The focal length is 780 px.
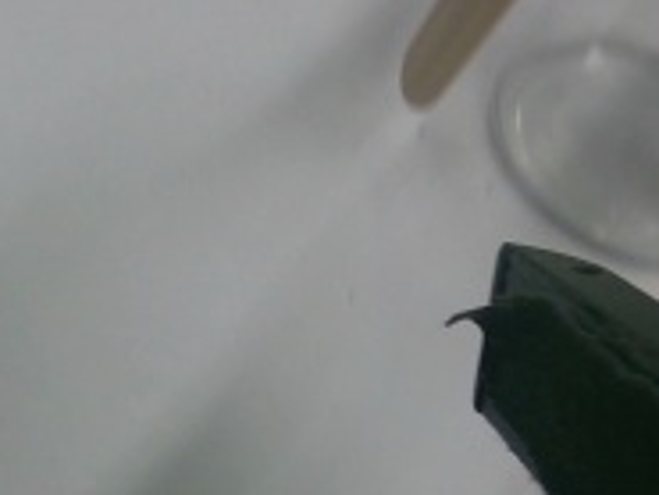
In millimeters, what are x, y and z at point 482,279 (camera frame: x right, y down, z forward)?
(37, 9, 207)

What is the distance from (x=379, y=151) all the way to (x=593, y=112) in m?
0.07

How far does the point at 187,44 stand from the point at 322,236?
0.223 feet

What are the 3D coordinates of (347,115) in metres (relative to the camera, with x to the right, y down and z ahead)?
(0.004, -0.036, 0.220)

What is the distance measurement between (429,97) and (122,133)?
87mm

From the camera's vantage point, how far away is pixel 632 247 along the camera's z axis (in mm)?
228

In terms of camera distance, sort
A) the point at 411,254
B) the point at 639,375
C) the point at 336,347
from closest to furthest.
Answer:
the point at 639,375 < the point at 336,347 < the point at 411,254

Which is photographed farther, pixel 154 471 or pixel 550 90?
pixel 550 90

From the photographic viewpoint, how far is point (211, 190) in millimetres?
194

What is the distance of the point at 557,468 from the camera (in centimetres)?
9.4

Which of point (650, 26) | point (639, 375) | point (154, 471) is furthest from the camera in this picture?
point (650, 26)

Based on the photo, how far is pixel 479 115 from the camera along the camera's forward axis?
23.6 centimetres

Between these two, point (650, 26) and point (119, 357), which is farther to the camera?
point (650, 26)

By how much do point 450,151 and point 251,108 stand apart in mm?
56

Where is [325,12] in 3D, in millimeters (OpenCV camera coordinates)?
(-2, -69, 239)

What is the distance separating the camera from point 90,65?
20.1cm

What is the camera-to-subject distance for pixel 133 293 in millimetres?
173

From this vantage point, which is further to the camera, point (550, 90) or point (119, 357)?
point (550, 90)

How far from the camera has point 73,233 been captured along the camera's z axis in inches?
6.88

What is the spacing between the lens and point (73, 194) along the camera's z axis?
18.0cm

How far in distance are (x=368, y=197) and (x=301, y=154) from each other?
0.068 feet

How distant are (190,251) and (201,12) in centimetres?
7.9

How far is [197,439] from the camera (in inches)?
6.32
